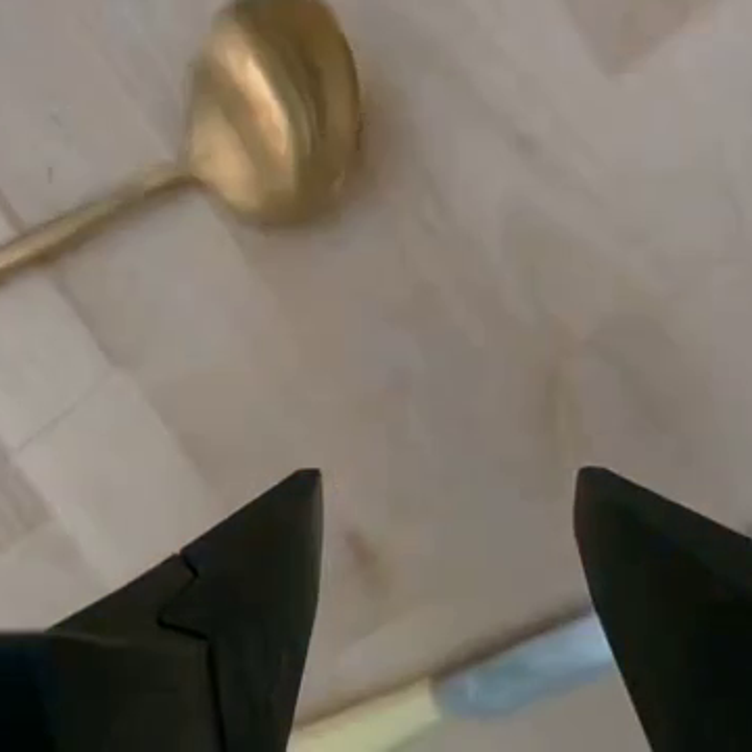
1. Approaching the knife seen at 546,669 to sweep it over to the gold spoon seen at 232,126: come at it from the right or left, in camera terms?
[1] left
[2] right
[2]
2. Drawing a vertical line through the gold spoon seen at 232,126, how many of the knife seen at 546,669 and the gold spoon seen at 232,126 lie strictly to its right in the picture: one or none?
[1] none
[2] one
[2]
